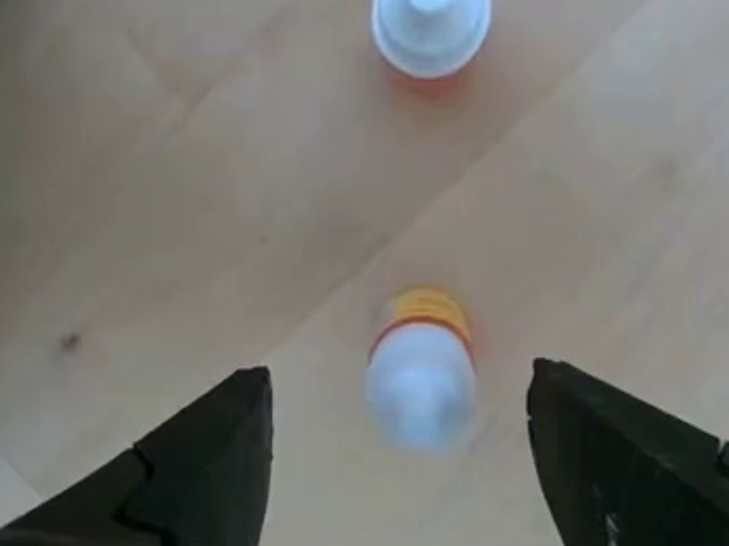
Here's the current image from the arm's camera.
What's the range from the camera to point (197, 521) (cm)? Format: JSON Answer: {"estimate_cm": 6.6}
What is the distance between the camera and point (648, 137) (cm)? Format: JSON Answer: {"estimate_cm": 13.2}
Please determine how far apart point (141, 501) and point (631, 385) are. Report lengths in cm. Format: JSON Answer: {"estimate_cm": 11.1}
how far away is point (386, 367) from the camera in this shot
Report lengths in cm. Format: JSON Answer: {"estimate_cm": 10.7}
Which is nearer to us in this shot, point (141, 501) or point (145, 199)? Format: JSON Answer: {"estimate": "point (141, 501)"}
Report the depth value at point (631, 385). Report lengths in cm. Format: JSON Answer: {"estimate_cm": 14.3}
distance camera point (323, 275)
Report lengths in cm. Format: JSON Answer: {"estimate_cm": 14.4}
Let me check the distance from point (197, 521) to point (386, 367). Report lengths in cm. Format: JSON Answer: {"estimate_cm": 4.6}
